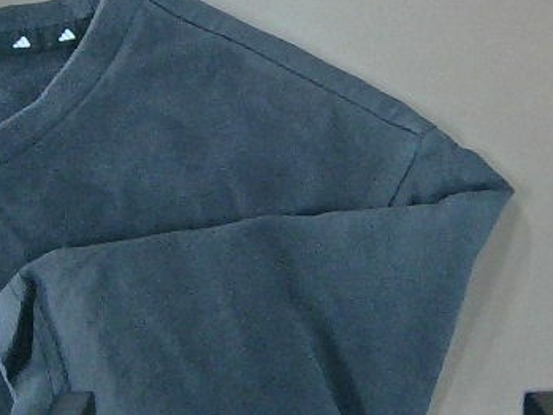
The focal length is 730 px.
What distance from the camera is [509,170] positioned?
0.275 m

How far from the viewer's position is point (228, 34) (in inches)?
11.61

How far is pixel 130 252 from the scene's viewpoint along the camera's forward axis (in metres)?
0.263

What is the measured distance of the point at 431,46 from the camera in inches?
11.42

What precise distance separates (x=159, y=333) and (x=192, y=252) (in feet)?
0.102

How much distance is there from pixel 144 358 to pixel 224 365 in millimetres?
26

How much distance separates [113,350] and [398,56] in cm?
15.6

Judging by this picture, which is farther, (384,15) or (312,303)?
(384,15)

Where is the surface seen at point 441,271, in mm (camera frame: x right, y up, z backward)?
(56, -22, -257)

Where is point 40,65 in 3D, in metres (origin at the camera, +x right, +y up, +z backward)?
(-0.102, 0.061, -0.309)

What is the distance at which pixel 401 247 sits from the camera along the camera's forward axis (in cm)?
26.1

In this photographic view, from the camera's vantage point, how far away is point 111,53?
297 mm

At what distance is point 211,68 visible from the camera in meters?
0.294

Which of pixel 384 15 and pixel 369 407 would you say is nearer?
pixel 369 407

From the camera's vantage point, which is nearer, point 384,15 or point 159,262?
point 159,262

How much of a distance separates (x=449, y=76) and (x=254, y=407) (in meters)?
0.145

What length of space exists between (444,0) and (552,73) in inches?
2.02

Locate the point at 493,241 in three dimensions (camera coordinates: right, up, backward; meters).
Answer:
(0.078, -0.012, -0.270)

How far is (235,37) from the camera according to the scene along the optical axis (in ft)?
0.966

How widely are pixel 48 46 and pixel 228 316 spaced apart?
0.483 feet

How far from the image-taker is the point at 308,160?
0.281 m
